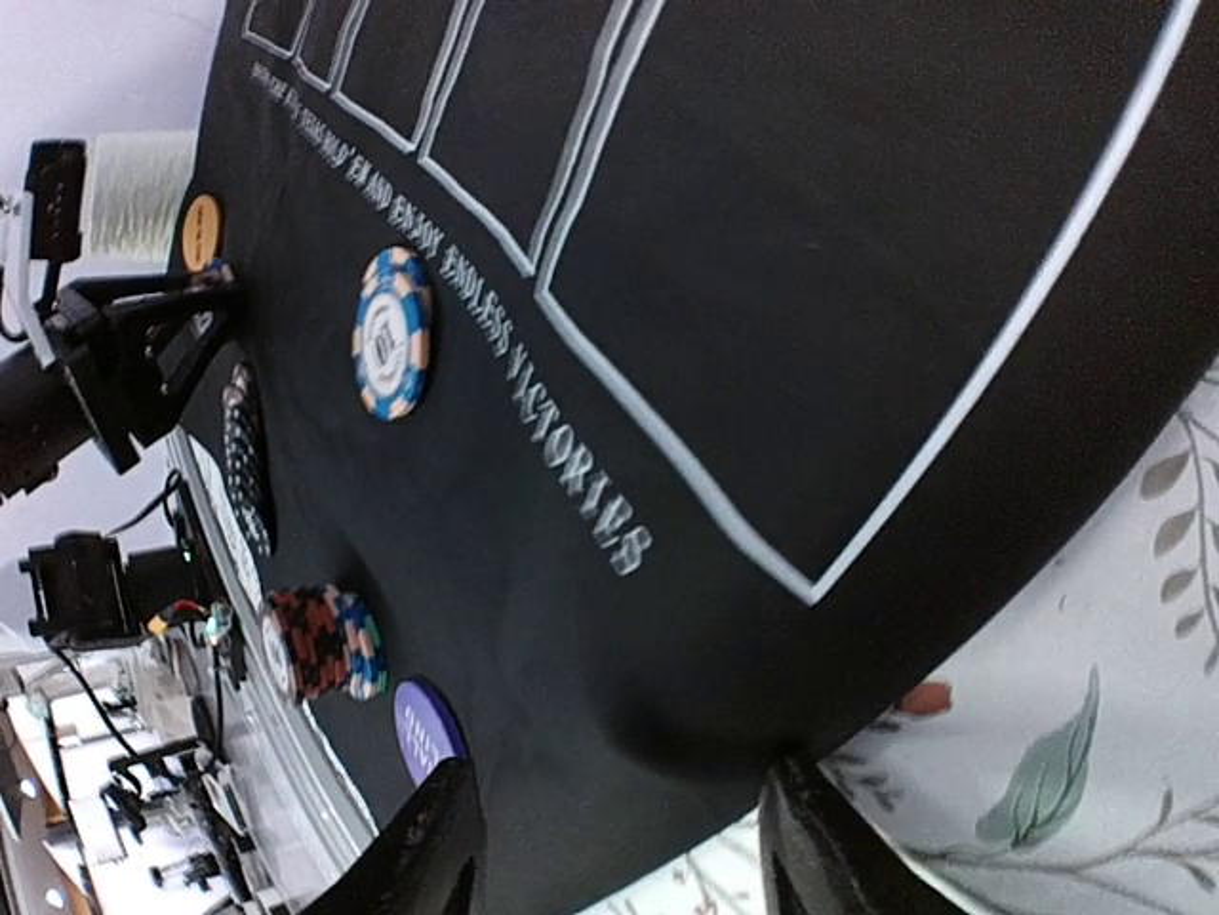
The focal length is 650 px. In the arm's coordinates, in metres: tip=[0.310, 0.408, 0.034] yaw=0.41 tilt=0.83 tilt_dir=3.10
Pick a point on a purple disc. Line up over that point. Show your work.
Purple disc: at (429, 732)
Spot straight below the gripper: (689, 745)
Offset right in the image ≈ -0.097 m
Offset up in the image ≈ -0.038 m
Image right, in the arm's axes = (cos(yaw), sin(yaw)) = (cos(0.41), sin(0.41)) = (0.917, 0.399)
Image up, in the arm's axes = (-sin(yaw), cos(yaw)) = (-0.399, 0.917)
Move = offset right · image right + offset up · image up = -0.097 · (0.917, 0.399) + (-0.038) · (-0.399, 0.917) = (-0.074, -0.074) m
Target = tip + move = (0.310, 0.408) + (-0.074, -0.074) = (0.236, 0.334) m
Length of the move = √((-0.074)² + (-0.074)²) = 0.105 m
Lined up to begin with (within 0.02 m)? 0.105 ≥ 0.02, so no
